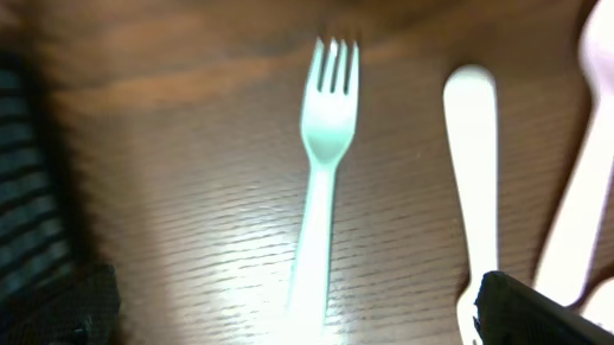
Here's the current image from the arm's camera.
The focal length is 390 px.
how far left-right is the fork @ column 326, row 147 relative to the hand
0.6 in to the right.
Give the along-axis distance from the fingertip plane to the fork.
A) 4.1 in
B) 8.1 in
A
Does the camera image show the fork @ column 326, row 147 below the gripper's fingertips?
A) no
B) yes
A
